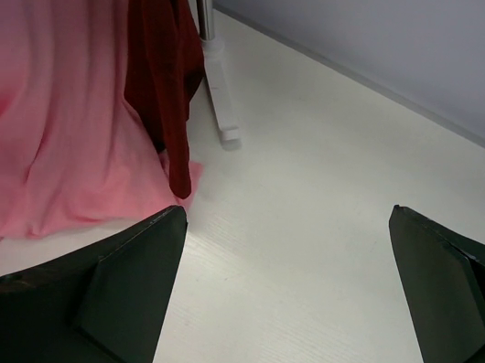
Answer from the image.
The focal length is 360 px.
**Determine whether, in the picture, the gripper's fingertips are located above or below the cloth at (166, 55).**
below

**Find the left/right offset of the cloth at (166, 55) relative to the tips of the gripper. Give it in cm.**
10.4 to the left

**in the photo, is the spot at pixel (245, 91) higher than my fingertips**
yes

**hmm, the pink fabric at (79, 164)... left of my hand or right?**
left

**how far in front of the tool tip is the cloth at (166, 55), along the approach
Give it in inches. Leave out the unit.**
7.5

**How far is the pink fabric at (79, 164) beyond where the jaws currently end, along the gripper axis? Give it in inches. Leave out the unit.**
8.6

